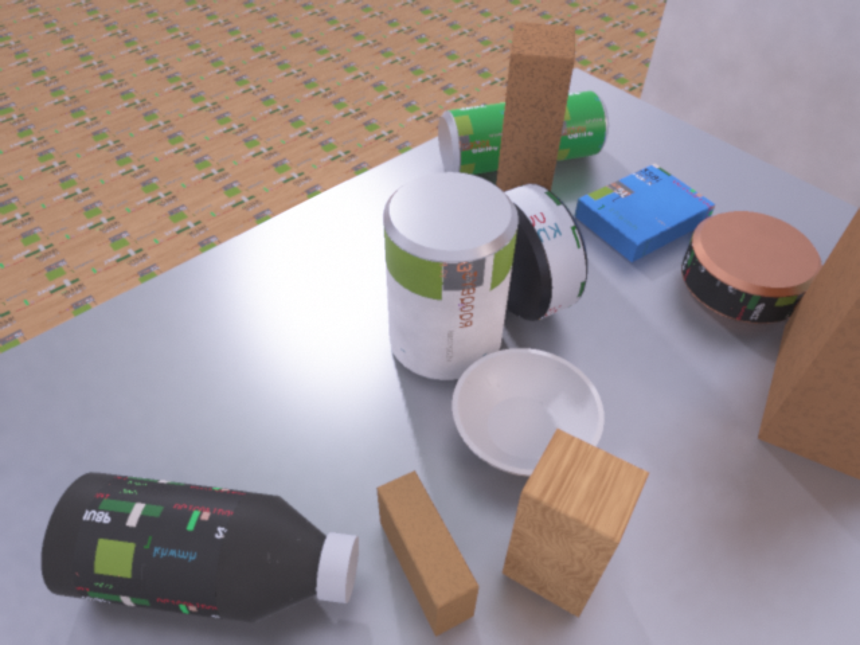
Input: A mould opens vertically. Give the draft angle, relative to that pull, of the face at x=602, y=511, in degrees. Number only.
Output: 90
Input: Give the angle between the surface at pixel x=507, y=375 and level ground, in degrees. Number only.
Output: 43
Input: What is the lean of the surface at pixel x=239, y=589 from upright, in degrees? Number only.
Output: 40
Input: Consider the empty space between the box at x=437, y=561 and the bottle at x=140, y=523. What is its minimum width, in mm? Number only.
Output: 17
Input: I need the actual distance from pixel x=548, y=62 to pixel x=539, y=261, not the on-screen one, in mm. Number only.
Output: 117
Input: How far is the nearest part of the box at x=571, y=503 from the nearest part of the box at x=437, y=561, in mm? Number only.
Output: 23
